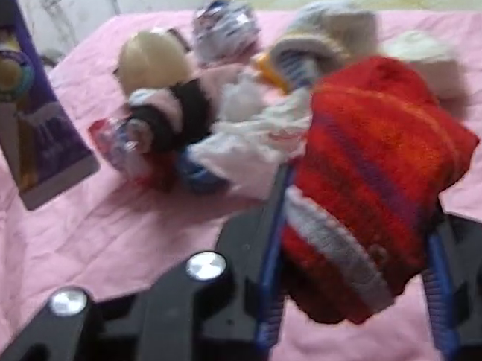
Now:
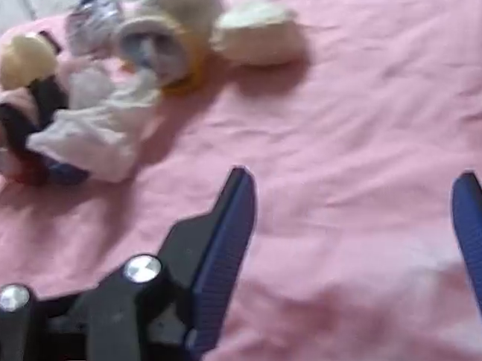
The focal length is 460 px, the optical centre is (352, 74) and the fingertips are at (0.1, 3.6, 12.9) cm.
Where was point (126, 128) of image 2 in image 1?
[281, 146]
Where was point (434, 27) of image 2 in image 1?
out of view
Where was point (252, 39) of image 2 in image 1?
[422, 73]
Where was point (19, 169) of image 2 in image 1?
[148, 171]
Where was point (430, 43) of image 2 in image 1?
out of view
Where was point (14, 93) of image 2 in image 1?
[157, 94]
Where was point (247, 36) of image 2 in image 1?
[418, 70]
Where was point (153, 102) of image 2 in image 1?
[309, 122]
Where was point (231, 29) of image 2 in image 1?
[403, 61]
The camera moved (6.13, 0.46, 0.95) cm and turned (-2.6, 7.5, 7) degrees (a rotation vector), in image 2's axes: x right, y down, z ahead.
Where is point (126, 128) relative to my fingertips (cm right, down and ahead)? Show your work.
Same point in image 1: (281, 146)
Lens distortion: too large to triangulate
Estimated depth ≈ 23.8 cm
Right of the camera ≈ -12.8 cm
Down from the camera ≈ 3.1 cm
From the fingertips = (right, down, depth) - fingertips = (-12.8, 3.1, 23.8) - (0.1, 3.6, 12.9) = (-12.9, -0.5, 10.9) cm
If I closed now, would that point be between the fingertips? no
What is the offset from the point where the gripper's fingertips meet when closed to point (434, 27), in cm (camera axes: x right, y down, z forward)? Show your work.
Same point in image 1: out of view, so can't triangulate
Estimated depth ≈ 26.0 cm
Right of the camera = (x - centre x) * depth / focal length = (434 - 352) * 26.0 / 460 = 4.6 cm
Down from the camera = (y - centre y) * depth / focal length = (27 - 74) * 26.0 / 460 = -2.7 cm
From the fingertips = (right, down, depth) - fingertips = (4.6, -2.7, 26.0) - (0.1, 3.6, 12.9) = (4.5, -6.3, 13.1) cm
If I closed now, would that point be between the fingertips? no
